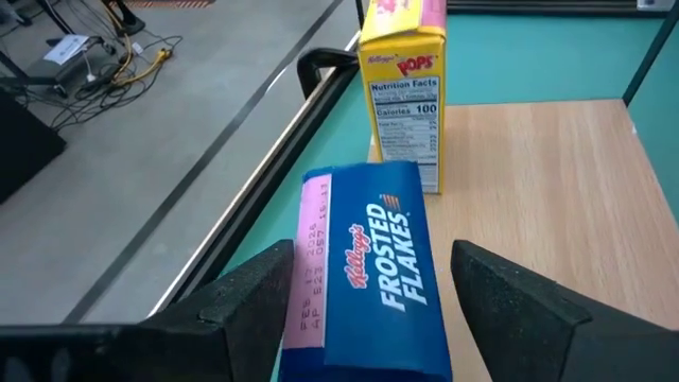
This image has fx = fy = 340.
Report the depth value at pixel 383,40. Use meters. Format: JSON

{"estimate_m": 0.167}

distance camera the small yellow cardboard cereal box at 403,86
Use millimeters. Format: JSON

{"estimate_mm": 181}

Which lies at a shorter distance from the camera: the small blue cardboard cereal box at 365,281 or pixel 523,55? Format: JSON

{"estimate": "small blue cardboard cereal box at 365,281"}

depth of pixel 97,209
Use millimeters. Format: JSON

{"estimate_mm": 1689}

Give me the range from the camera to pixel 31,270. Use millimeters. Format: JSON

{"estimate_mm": 1545}

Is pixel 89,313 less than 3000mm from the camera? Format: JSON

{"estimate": true}

